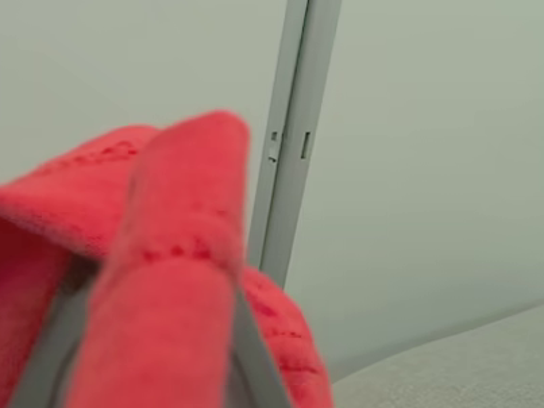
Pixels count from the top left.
Pixel (x=161, y=115) sits 66cm from the camera.
The distance from the camera to pixel (x=195, y=56) is 67cm.
The Euclidean distance from pixel (x=195, y=56) to pixel (x=516, y=92) measures 64cm.
The distance between the lens and pixel (x=317, y=31) is 79cm.
For pixel (x=45, y=70) versus pixel (x=222, y=322), closer to the camera is pixel (x=222, y=322).
Pixel (x=535, y=96) is at a depth of 116cm.
